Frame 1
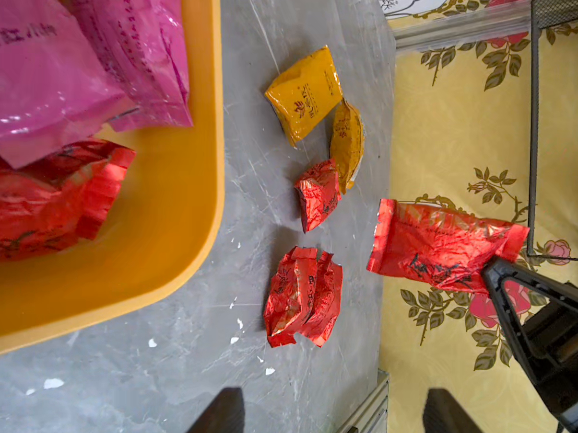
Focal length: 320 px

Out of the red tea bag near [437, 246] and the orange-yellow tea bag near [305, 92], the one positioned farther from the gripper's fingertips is the orange-yellow tea bag.
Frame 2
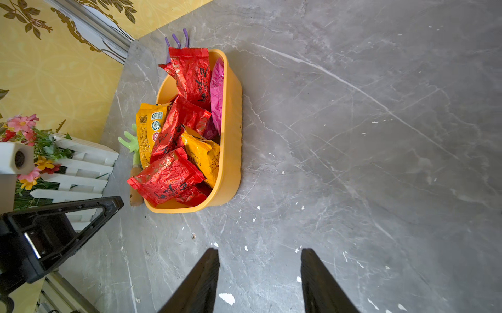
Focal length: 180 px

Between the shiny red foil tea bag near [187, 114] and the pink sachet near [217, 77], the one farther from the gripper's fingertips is the pink sachet.
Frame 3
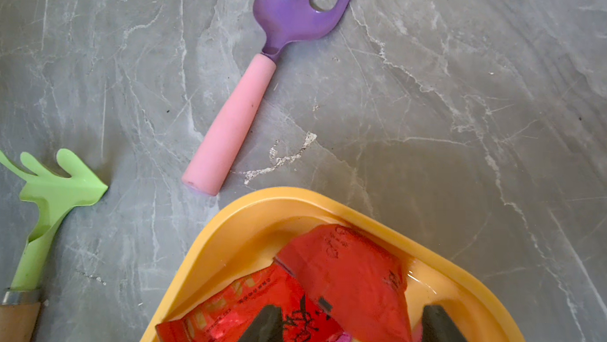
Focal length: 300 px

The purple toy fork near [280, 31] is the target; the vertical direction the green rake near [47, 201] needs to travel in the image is up.
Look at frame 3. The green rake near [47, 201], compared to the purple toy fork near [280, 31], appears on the left side in the image.
